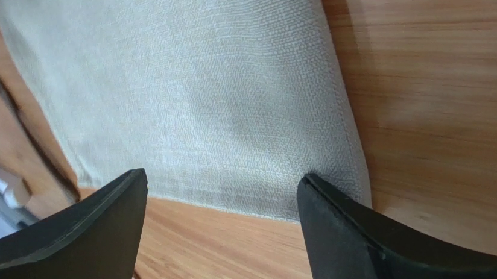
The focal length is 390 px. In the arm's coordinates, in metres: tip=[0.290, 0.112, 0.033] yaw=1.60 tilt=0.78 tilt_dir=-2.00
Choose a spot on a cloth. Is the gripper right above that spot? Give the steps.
Cloth: at (157, 11)
Where the gripper would land: (258, 154)
Gap right in the image ≈ -0.058 m
Gap up in the image ≈ 0.051 m
Image right, in the arm's axes = (cos(yaw), sin(yaw)) = (cos(1.60), sin(1.60)) = (-0.029, 1.000)
Image up, in the arm's axes = (-sin(yaw), cos(yaw)) = (-1.000, -0.029)
Move = gap right × image right + gap up × image up = -0.058 × (-0.029, 1.000) + 0.051 × (-1.000, -0.029) = (-0.049, -0.059) m
New position = tip + move = (0.290, 0.112) + (-0.049, -0.059) = (0.241, 0.053) m
Distance to move = √((-0.049)² + (-0.059)²) = 0.077 m
Lined up (within 0.02 m)? 0.077 ≥ 0.02, so no
